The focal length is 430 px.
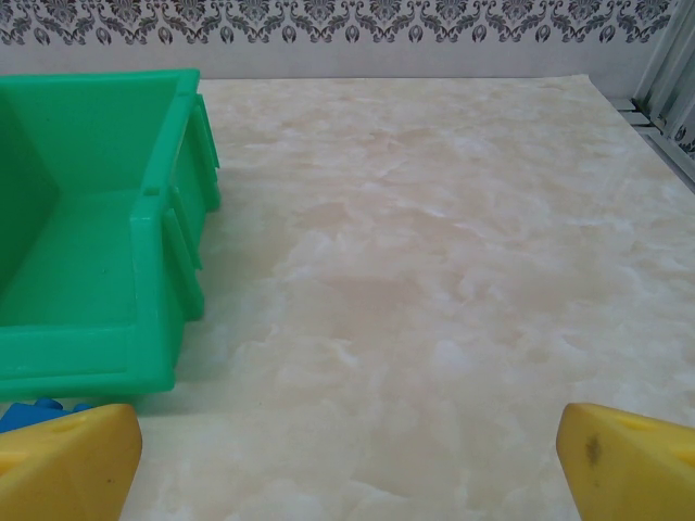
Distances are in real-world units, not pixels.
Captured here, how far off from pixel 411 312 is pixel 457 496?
8.9 centimetres

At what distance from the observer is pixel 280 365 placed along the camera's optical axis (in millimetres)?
202

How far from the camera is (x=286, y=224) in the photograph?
27.3cm

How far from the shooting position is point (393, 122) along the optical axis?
365mm

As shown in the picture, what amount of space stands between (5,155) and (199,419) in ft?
0.621

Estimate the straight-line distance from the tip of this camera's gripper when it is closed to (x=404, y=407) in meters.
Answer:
0.099

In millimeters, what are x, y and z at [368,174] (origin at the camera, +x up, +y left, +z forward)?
(66, -15, 311)

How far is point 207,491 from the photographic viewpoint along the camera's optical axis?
0.163m

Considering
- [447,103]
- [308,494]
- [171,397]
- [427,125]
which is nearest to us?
[308,494]

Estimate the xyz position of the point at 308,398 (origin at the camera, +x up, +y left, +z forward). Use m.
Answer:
(-0.059, 0.017, 0.189)

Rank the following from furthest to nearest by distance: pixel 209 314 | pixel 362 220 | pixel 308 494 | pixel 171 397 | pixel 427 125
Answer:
1. pixel 427 125
2. pixel 362 220
3. pixel 209 314
4. pixel 171 397
5. pixel 308 494

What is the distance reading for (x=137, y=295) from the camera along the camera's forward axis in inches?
6.33

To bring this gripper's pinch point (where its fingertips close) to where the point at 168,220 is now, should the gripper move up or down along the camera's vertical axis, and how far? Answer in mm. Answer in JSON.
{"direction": "up", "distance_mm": 53}

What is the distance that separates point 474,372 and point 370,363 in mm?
48

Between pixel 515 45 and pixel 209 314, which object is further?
pixel 515 45

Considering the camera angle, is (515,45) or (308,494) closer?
(308,494)

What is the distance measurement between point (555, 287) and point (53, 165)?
1.037 feet

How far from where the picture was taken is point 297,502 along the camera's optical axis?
160mm

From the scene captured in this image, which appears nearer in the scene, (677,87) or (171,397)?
(171,397)

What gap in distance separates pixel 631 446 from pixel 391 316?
0.152 meters

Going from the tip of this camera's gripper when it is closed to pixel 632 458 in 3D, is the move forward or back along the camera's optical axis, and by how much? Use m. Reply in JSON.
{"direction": "back", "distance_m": 0.022}

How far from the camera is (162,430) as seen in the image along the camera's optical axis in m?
0.180

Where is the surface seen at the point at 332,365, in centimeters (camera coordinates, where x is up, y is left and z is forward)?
(-4.7, 0.7, 20.1)

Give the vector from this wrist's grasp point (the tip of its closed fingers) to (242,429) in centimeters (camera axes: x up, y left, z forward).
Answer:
(-3.4, 4.5, 8.7)

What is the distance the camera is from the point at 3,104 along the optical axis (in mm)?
241

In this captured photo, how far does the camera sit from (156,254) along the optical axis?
161 millimetres

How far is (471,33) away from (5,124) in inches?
14.83
